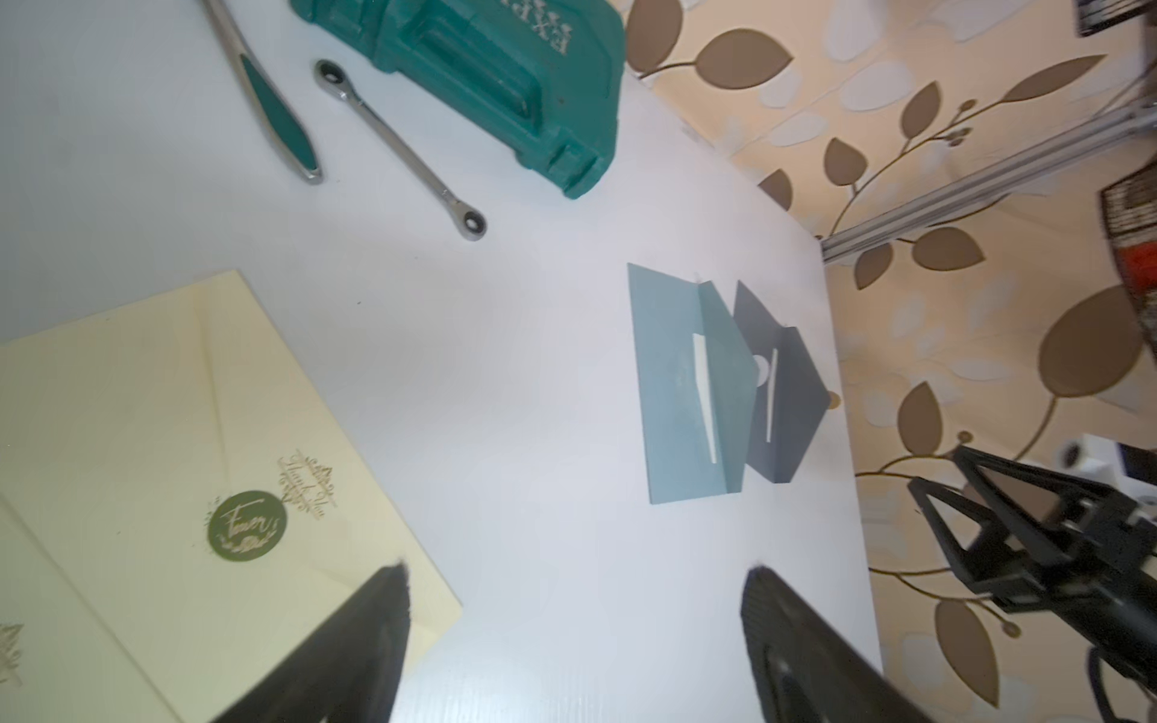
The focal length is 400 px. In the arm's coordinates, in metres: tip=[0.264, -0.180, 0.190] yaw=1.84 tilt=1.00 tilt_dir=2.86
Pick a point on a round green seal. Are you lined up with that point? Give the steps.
Round green seal: pixel (247, 525)
Spot straight below the gripper: (377, 544)
Offset right in the picture ≈ -0.060 m
Offset up in the picture ≈ 0.011 m
Picture right, in the arm's axes = (cos(yaw), sin(yaw)) = (cos(1.84), sin(1.84)) = (-0.266, 0.964)
Picture up, in the arm's axes = (-sin(yaw), cos(yaw)) = (-0.964, -0.266)
Move = offset right × picture right + offset up × picture up = -0.060 × (-0.266, 0.964) + 0.011 × (-0.964, -0.266) = (0.005, -0.061) m
Target = tip + move = (0.264, -0.180) + (0.005, -0.061) = (0.269, -0.241) m
Length of the move = √(0.005² + (-0.061)²) = 0.061 m
Lined up (within 0.02 m)? 0.061 ≥ 0.02, so no
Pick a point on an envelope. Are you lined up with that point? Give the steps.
Envelope: pixel (190, 488)
Spot straight below the gripper: (377, 544)
Offset right in the picture ≈ -0.084 m
Offset up in the picture ≈ 0.026 m
Picture right, in the arm's axes = (cos(yaw), sin(yaw)) = (cos(1.84), sin(1.84)) = (-0.266, 0.964)
Picture up, in the arm's axes = (-sin(yaw), cos(yaw)) = (-0.964, -0.266)
Move = offset right × picture right + offset up × picture up = -0.084 × (-0.266, 0.964) + 0.026 × (-0.964, -0.266) = (-0.003, -0.088) m
Target = tip + move = (0.264, -0.180) + (-0.003, -0.088) = (0.261, -0.268) m
Length of the move = √((-0.003)² + (-0.088)²) = 0.088 m
Lined up (within 0.02 m)? 0.088 ≥ 0.02, so no
